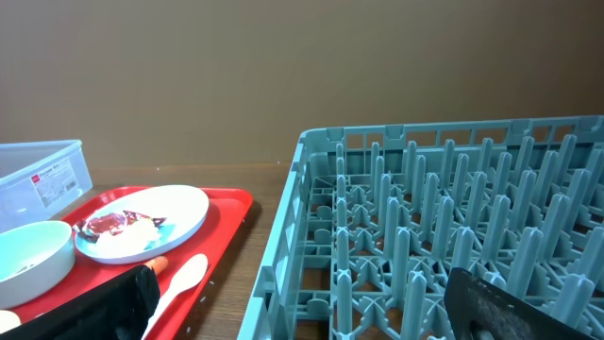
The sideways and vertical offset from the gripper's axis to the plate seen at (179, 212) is 18.8 cm left and 18.8 cm down.
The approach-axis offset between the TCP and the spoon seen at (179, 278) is 19.2 cm.
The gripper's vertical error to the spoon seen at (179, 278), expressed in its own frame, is 18.6 cm down.
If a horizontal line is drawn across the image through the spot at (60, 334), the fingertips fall above it.
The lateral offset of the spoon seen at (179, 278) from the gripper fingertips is 13.7 cm left.
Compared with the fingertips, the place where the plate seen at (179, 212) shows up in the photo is higher.
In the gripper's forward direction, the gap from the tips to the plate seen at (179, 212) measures 33.0 cm.
